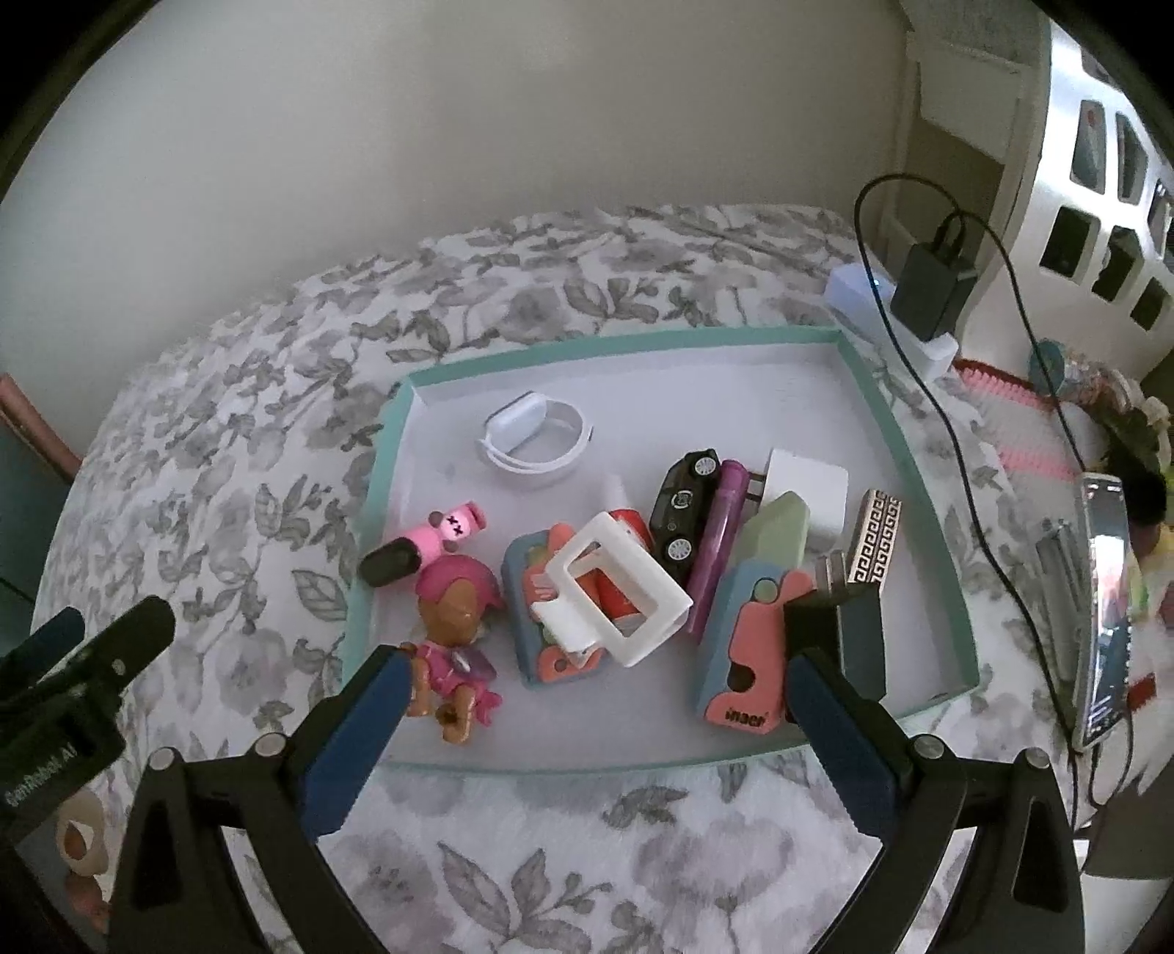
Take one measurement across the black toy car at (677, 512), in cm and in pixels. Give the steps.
True span: about 2.4 cm
Endpoints: (653, 506), (706, 521)
Span in pixels = sqrt((706 - 653)^2 + (521 - 506)^2) = 55 px
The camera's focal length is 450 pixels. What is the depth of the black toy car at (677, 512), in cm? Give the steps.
Depth = focal length * true span / span in pixels = 450 * 2.4 / 55 = 19.6 cm
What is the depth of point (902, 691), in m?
0.170
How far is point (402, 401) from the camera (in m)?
0.264
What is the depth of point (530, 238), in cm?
39.7
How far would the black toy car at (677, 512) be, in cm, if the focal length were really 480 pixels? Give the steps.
Depth = focal length * true span / span in pixels = 480 * 2.4 / 55 = 20.9 cm
